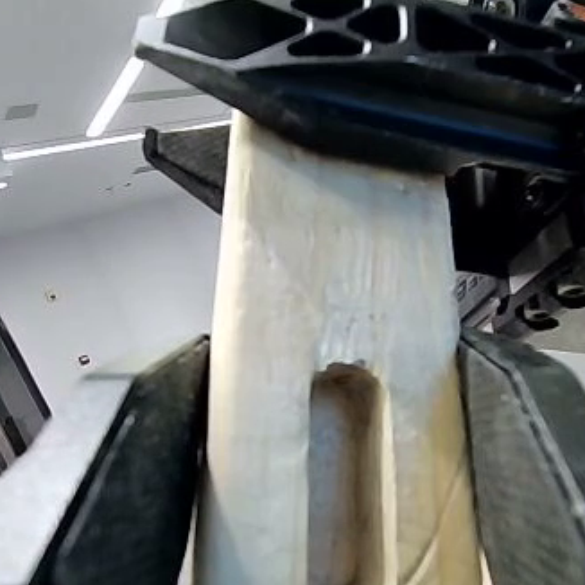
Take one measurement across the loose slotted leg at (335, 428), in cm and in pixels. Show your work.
Real size: about 3.7 cm
Edge pixels: (209, 428), (462, 428)
Size in the image = 462 - 209 = 253 px
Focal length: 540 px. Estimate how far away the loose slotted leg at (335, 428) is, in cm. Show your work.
Distance = focal length * real size / size in the image = 540 * 3.7 / 253 = 7.9 cm
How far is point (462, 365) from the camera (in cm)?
8.6
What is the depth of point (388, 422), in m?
0.080
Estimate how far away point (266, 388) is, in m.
0.078
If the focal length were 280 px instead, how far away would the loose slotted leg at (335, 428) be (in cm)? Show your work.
Distance = focal length * real size / size in the image = 280 * 3.7 / 253 = 4.1 cm
